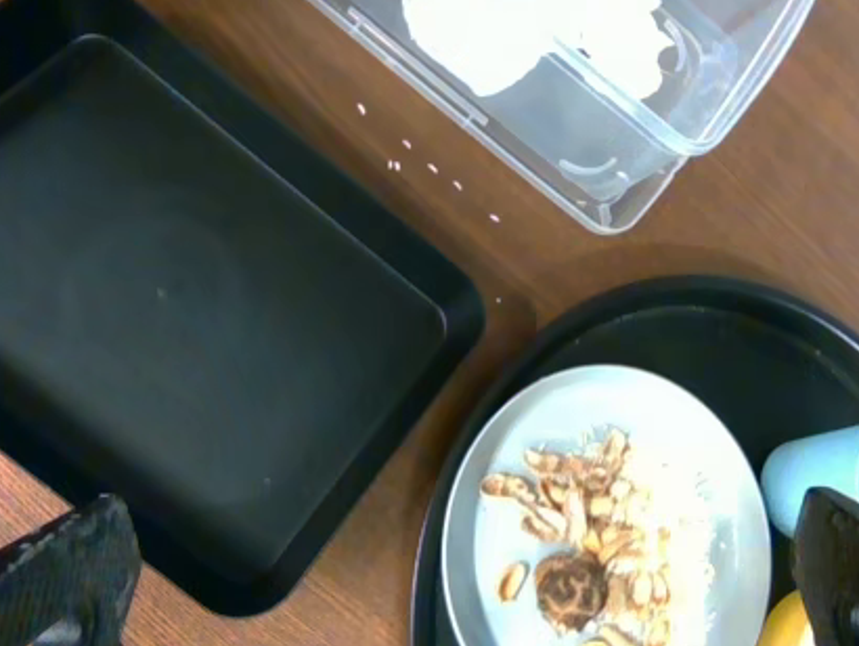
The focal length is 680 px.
Is the shallow black tray at pixel (89, 246) on the gripper's right or left side? Tell me briefly.

To center on the shallow black tray at pixel (89, 246), the arm must translate left.

After going 400 mm forward, am I still short of the shallow black tray at pixel (89, 246)? True or false?

false

What is the Euclidean distance from the gripper fingertips to the bowl at pixel (587, 401)? Tell me briefly.

The gap between the jaw tips and the bowl at pixel (587, 401) is about 285 mm.

